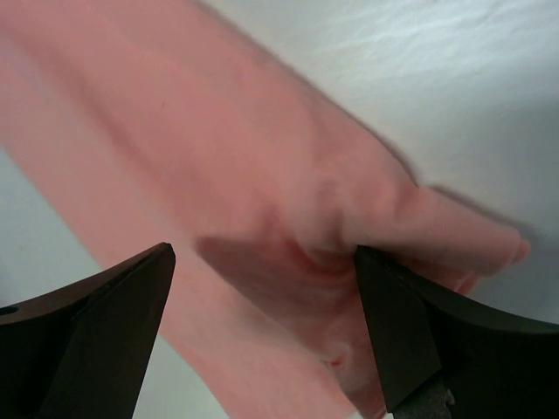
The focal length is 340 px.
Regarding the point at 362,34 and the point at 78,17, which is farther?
the point at 78,17

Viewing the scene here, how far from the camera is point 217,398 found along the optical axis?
237 mm

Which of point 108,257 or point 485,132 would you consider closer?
point 485,132

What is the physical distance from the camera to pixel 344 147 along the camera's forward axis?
0.130m

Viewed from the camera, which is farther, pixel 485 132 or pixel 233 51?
pixel 233 51

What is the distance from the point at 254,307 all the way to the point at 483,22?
0.504 feet

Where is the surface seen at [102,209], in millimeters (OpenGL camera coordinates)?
(-125, 4, -240)

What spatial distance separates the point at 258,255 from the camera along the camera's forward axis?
0.161 meters

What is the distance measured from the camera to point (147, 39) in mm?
173

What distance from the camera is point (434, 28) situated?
0.110 metres

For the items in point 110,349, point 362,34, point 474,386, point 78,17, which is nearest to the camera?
point 474,386

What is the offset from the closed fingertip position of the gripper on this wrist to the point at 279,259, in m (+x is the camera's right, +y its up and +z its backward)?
(0.006, -0.004, -0.007)

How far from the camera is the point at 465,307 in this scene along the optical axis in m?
0.082

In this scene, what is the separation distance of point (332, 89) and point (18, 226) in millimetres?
346

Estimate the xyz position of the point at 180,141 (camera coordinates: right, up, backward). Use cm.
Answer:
(-5.2, 3.8, -18.0)

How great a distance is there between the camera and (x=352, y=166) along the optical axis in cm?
12.9

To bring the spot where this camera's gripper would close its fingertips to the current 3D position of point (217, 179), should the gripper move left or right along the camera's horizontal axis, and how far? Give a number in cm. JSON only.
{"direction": "left", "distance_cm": 2.4}

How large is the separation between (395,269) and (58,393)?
97 millimetres

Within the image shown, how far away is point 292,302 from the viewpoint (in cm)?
16.2

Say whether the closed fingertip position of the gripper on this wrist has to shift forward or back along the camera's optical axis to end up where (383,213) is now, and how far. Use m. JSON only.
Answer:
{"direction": "back", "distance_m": 0.027}

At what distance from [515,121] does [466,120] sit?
0.014 m

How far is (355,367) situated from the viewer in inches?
5.96

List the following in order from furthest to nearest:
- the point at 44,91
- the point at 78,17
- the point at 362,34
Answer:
the point at 44,91 > the point at 78,17 > the point at 362,34

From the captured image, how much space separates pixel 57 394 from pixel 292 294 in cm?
10.3

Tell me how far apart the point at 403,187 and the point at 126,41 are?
0.162 m

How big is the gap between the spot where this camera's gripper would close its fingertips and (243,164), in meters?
0.043

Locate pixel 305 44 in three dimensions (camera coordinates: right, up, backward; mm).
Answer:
(10, 67, -133)
